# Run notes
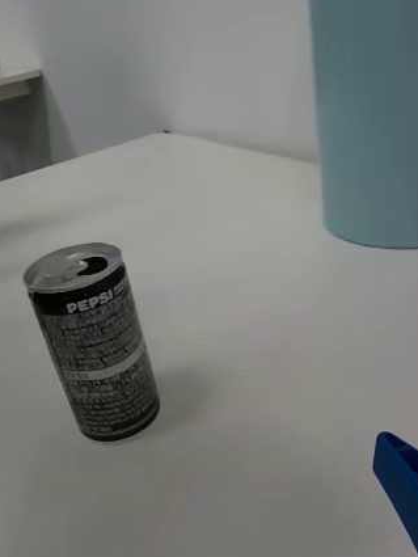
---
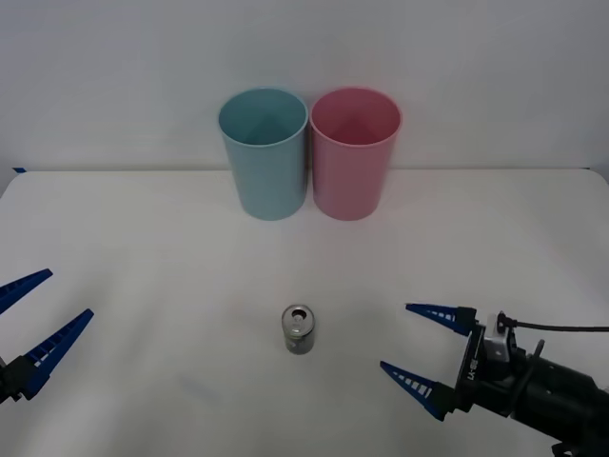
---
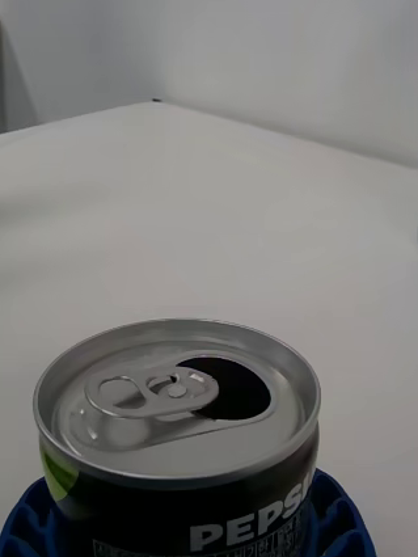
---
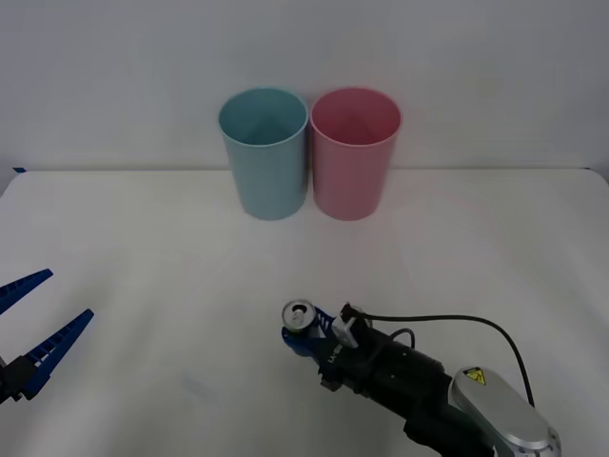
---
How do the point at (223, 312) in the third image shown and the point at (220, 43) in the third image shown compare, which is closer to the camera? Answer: the point at (223, 312) in the third image shown
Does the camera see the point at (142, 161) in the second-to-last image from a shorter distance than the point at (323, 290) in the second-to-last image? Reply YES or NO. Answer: NO
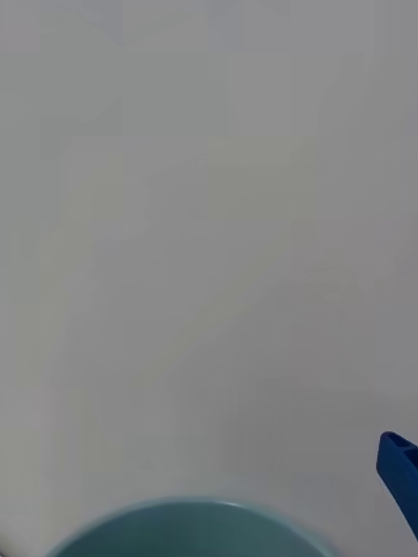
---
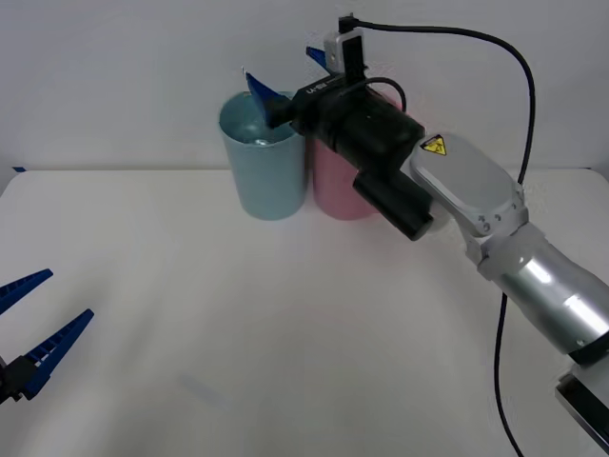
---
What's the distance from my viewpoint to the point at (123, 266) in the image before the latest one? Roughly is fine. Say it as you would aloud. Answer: thirty-three centimetres
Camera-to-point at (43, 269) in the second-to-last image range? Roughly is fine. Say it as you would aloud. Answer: thirty-eight centimetres
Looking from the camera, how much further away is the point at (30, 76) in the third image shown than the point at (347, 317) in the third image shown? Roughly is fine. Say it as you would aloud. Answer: ninety-nine centimetres
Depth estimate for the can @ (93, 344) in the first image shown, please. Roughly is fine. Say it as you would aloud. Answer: twenty-five centimetres
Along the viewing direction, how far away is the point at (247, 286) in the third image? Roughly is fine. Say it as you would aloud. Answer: thirty-four centimetres
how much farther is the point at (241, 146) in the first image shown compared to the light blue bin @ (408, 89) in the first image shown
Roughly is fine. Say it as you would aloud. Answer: forty-six centimetres
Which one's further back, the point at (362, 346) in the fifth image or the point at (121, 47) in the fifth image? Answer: the point at (121, 47) in the fifth image
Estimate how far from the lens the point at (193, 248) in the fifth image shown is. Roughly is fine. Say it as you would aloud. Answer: twenty-nine centimetres
